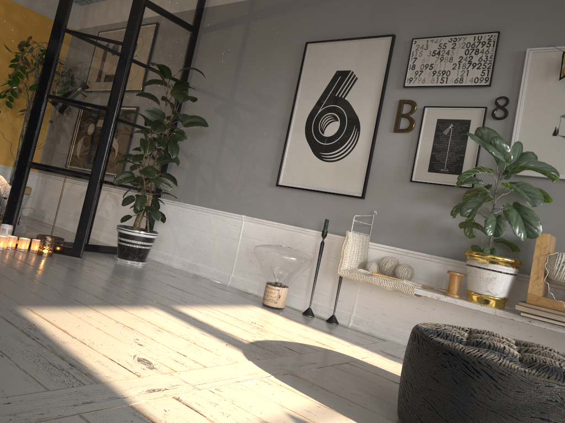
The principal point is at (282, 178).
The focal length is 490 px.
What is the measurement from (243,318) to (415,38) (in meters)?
2.25

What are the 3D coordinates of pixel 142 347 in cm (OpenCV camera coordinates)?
(-56, 68, 196)

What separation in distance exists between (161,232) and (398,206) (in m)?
2.48

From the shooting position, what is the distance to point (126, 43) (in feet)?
13.1

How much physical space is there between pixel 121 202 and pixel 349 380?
123 inches

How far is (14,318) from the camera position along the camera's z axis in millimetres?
1997

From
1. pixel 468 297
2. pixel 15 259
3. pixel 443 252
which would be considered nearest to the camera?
pixel 468 297

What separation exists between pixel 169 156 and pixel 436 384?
3.16m

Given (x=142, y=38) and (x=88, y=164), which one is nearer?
(x=88, y=164)

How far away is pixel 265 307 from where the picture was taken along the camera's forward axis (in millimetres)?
3411

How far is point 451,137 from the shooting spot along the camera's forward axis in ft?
10.4

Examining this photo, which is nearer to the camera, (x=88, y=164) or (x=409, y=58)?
(x=409, y=58)

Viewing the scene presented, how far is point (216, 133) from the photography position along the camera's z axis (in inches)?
181

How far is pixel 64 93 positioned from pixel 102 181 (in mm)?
862

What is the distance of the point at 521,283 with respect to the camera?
2780 mm

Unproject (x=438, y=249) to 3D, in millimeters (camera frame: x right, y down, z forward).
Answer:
(992, 453, 3105)

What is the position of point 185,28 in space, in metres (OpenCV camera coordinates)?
(-0.98, -1.51, 4.93)

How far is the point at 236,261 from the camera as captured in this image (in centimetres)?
411

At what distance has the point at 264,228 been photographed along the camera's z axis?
400 cm

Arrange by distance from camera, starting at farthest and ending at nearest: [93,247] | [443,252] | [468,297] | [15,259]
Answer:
1. [93,247]
2. [15,259]
3. [443,252]
4. [468,297]

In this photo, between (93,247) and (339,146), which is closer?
(339,146)

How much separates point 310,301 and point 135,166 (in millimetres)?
2051

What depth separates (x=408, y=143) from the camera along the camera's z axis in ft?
11.1
